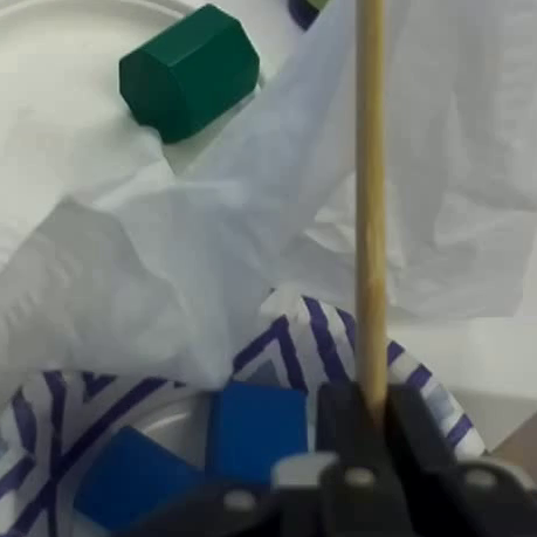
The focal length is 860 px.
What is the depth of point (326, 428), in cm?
15.5
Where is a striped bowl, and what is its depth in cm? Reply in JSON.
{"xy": [0, 532], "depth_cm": 22.2}
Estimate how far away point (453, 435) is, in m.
0.27
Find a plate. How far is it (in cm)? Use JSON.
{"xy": [18, 63], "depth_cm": 35.1}
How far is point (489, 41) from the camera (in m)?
0.18
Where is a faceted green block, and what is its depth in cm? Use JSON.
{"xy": [187, 76], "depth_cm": 32.2}
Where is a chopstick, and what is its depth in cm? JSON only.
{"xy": [372, 180], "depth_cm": 16.5}
